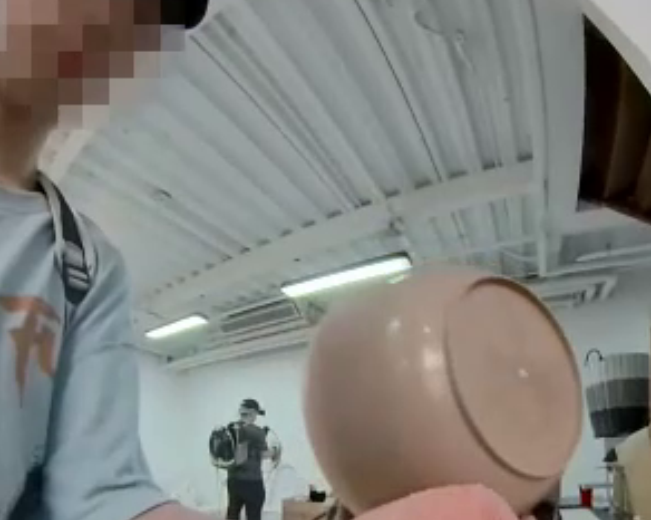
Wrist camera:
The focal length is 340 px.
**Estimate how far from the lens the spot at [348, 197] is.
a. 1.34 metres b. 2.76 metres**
b

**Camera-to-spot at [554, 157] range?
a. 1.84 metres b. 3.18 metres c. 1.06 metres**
a

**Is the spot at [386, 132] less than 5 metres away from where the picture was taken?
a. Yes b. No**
a

